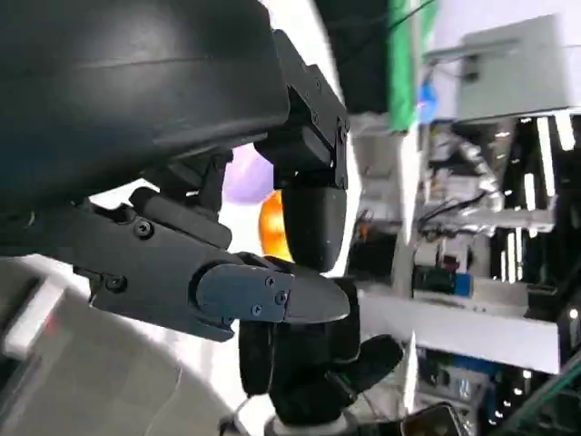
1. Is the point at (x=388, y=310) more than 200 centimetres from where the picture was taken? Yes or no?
yes
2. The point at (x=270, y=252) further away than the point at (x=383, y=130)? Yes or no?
no
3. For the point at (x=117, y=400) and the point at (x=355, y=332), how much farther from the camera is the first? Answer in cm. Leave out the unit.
93.9
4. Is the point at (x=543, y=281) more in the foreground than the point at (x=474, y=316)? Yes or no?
no
